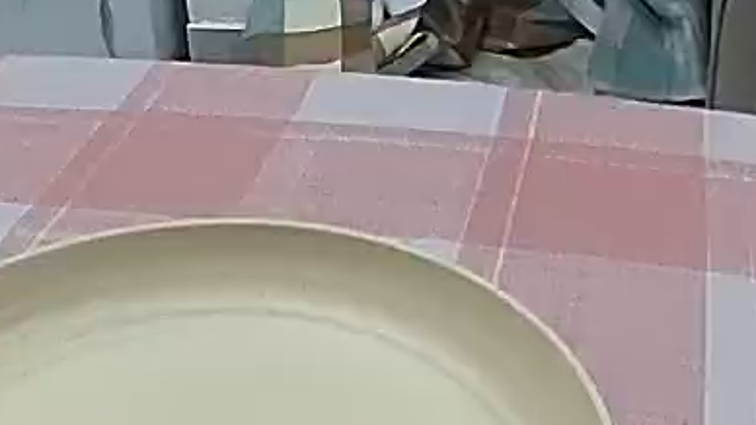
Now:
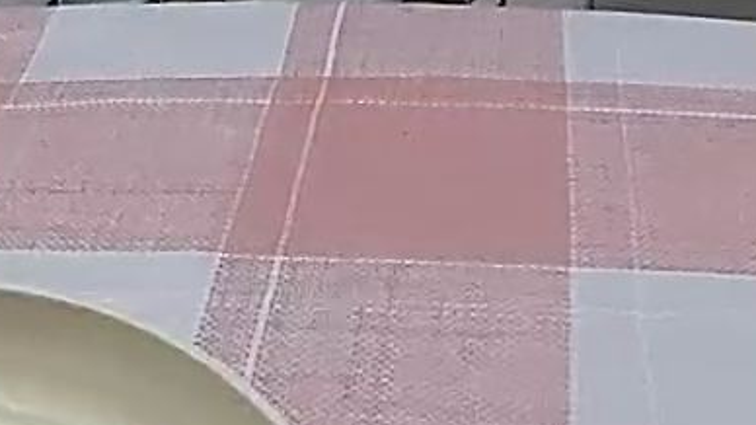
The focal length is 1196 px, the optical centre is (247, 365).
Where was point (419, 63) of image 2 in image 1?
[599, 136]
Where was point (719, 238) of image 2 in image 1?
out of view
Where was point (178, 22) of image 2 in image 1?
[414, 91]
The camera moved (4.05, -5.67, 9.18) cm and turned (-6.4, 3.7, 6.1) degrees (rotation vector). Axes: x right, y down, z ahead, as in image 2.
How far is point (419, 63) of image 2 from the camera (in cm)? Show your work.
In image 1: (599, 136)
Lens distortion: too large to triangulate
Depth by eye ≈ 30.1 cm
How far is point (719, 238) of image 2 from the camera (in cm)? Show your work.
In image 1: out of view, so can't triangulate
Depth by eye ≈ 24.0 cm
